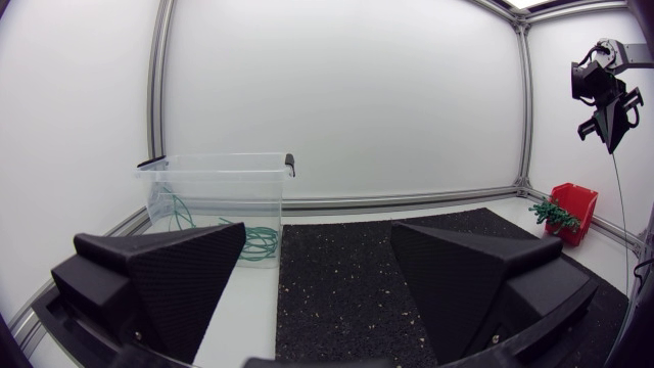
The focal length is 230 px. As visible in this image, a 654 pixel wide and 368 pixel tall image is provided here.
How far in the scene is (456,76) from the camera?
0.62m

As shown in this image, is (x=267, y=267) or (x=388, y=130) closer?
(x=267, y=267)

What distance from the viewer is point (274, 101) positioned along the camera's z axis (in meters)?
0.59

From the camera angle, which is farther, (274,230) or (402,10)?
(402,10)

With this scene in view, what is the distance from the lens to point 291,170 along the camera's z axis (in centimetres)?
34.9

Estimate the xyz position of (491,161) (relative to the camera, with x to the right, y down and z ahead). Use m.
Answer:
(0.656, -0.021, 0.697)

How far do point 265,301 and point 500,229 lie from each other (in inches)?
21.86

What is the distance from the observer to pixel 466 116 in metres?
0.65

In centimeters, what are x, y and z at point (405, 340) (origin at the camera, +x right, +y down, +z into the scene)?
(10.0, 19.9, 19.5)

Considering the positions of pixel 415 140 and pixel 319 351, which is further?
pixel 415 140

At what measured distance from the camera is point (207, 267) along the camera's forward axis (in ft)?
0.23

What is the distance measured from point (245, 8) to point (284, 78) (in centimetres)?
25.1

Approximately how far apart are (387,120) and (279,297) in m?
0.53

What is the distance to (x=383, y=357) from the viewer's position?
0.18m

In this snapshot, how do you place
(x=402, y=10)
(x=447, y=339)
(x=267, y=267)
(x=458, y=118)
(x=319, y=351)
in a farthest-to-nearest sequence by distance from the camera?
(x=458, y=118) > (x=402, y=10) > (x=267, y=267) > (x=319, y=351) > (x=447, y=339)

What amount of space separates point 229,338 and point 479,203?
814 millimetres

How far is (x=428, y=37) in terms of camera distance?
589mm

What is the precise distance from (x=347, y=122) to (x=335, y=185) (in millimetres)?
180

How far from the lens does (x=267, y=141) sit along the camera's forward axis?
610mm

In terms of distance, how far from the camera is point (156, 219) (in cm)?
32.7

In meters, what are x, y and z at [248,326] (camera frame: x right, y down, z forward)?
(-0.086, 0.201, 0.232)

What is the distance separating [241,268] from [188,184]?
16.9 centimetres

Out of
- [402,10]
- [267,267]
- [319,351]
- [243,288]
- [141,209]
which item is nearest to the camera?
[319,351]
